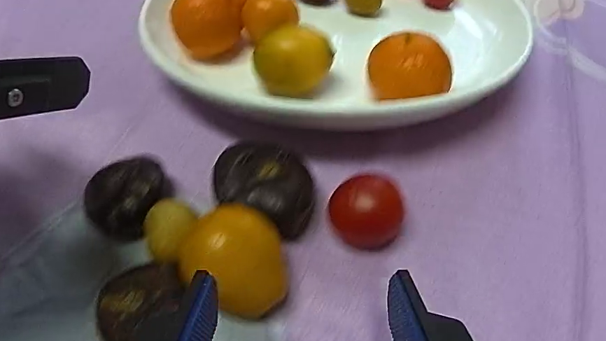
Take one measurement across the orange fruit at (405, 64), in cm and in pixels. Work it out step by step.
Actual size ≈ 4.1 cm
Endpoints: (367, 70), (449, 58)
Size in the image = √((449 − 367)² + (70 − 58)²) = 83 px
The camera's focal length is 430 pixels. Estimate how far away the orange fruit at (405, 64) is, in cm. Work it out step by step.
Depth = focal length × actual size ÷ size in the image = 430 × 4.1 ÷ 83 = 21.2 cm
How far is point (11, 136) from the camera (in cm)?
22.9
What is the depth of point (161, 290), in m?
0.145
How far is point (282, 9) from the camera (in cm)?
23.7
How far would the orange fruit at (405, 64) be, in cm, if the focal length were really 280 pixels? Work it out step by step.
Depth = focal length × actual size ÷ size in the image = 280 × 4.1 ÷ 83 = 13.8 cm
